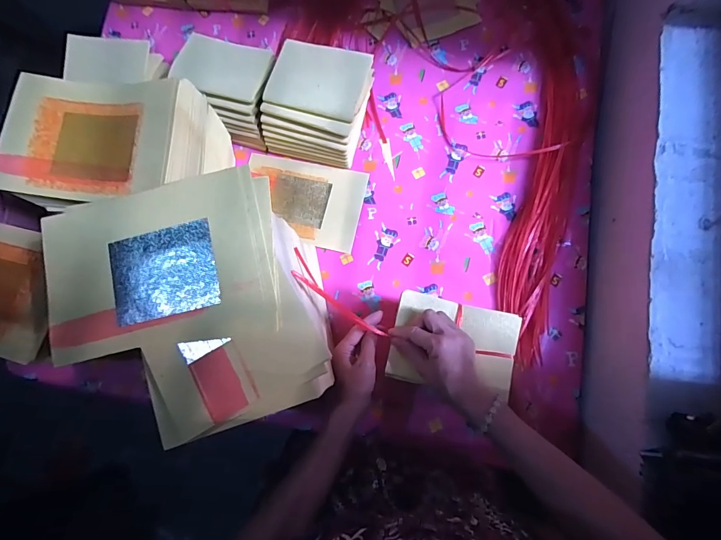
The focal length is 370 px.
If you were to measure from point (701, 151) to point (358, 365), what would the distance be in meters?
0.55

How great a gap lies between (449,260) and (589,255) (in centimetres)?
23.6

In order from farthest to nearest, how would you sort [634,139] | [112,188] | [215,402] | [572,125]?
1. [572,125]
2. [634,139]
3. [112,188]
4. [215,402]

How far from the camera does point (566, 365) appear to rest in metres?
0.59

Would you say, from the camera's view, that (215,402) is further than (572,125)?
No

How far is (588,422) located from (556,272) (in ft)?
0.78

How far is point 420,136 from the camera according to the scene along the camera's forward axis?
26.64 inches

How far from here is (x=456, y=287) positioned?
628 mm

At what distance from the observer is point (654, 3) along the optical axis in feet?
1.90

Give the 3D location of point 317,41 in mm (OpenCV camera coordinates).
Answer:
(-83, -442, 705)

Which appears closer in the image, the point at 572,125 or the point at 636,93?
the point at 636,93

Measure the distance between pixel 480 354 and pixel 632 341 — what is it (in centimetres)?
21.2

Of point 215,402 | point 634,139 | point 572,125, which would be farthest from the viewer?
point 572,125

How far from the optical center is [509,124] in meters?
0.67

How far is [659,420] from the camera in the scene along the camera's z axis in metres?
0.45

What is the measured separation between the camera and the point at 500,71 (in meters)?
0.68

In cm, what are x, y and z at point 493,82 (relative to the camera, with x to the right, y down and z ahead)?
(24.7, -34.9, 67.9)

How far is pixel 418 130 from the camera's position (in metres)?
0.68

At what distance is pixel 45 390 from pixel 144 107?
1.52 metres

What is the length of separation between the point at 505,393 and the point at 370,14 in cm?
71.6

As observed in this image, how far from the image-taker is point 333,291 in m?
0.64

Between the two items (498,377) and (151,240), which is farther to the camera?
(498,377)

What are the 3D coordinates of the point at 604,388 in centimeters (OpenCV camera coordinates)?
(35.9, 17.5, 53.8)
